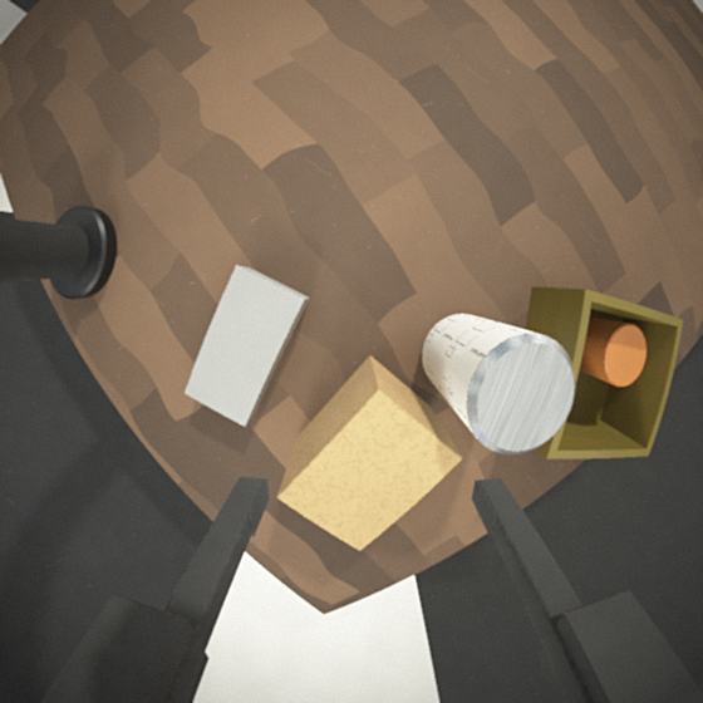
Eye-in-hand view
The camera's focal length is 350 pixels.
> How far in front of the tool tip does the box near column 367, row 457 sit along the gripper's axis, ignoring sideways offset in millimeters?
around 64 mm
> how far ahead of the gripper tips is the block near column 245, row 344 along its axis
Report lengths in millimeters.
around 126 mm
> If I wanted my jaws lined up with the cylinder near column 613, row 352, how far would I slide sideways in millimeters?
right: 196 mm
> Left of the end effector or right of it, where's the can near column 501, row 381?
right
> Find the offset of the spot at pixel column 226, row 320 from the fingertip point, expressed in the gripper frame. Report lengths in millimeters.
left: 102 mm, up: 53 mm and forward: 126 mm
